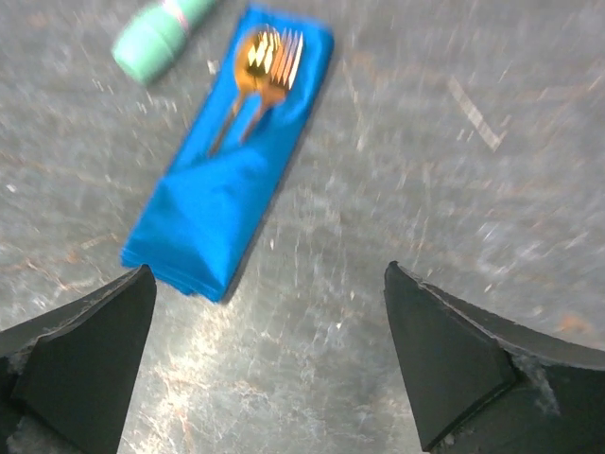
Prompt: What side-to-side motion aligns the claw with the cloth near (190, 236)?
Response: I'd say 6.2 cm left.

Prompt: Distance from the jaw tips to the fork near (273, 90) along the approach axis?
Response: 22.1 cm.

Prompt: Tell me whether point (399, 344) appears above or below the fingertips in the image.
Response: In the image, point (399, 344) is below the fingertips.

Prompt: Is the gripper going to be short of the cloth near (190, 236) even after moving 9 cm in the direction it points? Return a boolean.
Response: true

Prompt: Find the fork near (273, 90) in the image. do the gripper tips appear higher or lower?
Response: In the image, the gripper tips appear lower than the fork near (273, 90).

